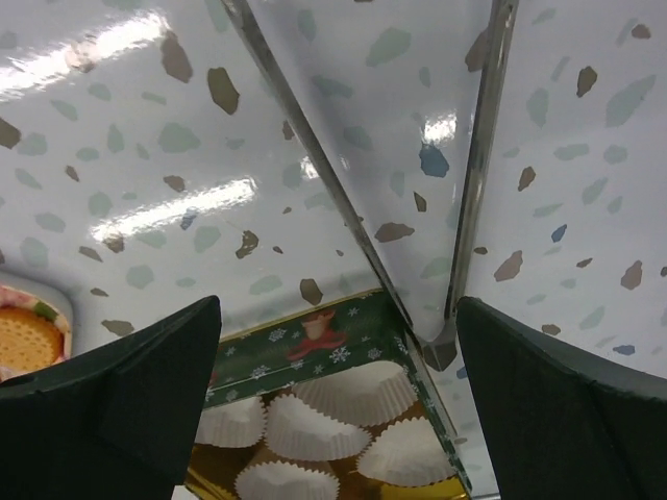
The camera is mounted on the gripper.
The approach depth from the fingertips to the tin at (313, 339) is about 1.1 in.
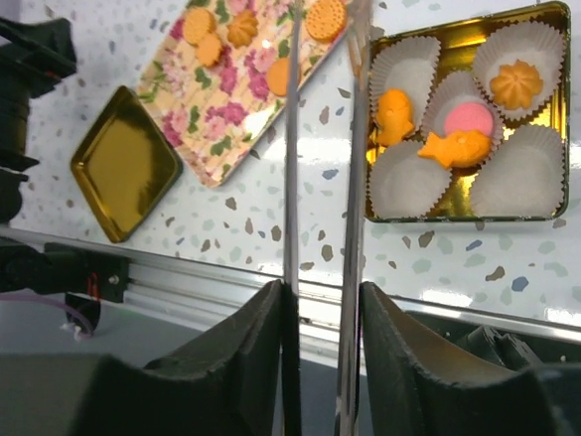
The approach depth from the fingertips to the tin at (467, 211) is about 7.0 in.
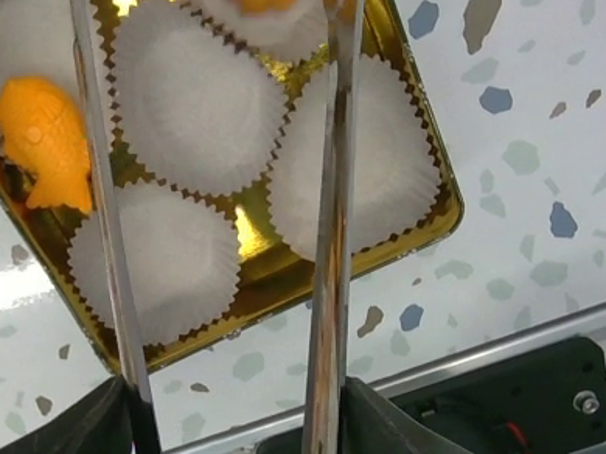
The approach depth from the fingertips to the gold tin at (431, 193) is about 5.3 in.
